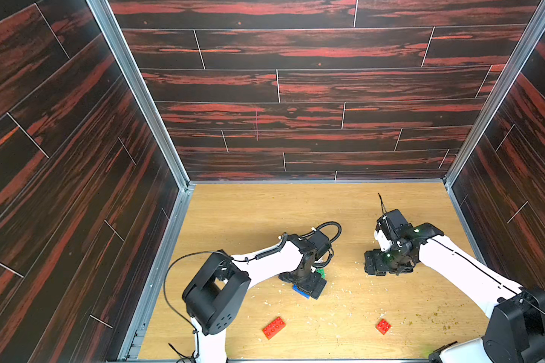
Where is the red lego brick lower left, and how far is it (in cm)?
(275, 327), 82.9 cm
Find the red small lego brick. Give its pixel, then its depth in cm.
(383, 327), 82.6 cm
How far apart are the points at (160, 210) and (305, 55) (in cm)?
77.8
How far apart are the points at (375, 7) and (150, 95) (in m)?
0.76
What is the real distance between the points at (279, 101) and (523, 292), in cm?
83.3
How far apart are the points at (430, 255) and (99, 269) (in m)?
0.84
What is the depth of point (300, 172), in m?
1.22
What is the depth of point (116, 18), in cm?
77.2
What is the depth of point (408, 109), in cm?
97.6
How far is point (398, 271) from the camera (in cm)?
75.6
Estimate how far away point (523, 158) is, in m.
0.83
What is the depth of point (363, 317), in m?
0.86
